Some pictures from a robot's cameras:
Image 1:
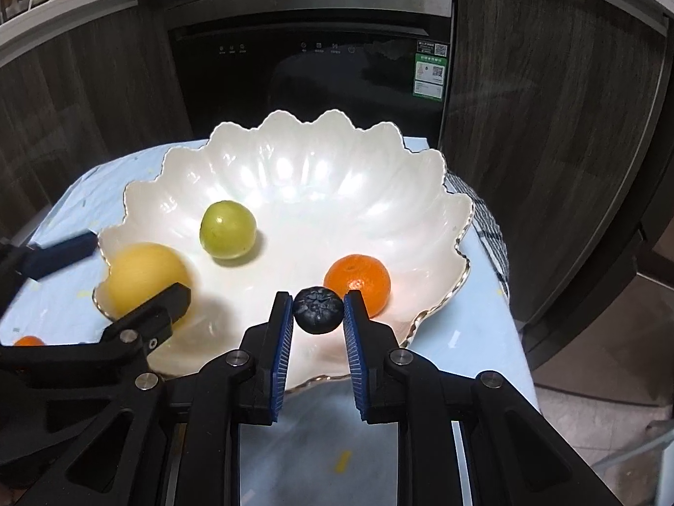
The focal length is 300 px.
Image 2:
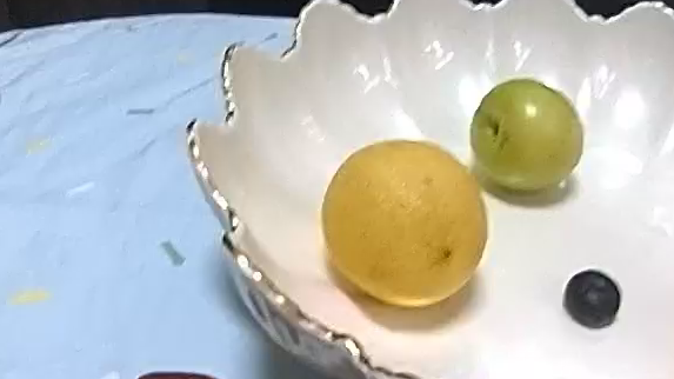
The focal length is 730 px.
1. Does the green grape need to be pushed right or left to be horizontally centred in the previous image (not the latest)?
right
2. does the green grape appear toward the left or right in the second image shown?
right
